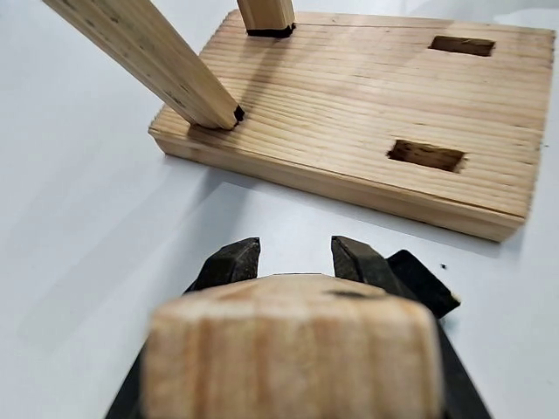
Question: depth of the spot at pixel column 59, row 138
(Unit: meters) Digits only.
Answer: 0.250

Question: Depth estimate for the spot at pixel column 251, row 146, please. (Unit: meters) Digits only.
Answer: 0.167

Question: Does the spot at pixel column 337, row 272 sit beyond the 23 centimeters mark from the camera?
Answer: Nope.

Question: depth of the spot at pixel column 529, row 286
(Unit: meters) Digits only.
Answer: 0.129

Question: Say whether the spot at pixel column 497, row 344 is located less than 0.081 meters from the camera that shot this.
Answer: Nope.

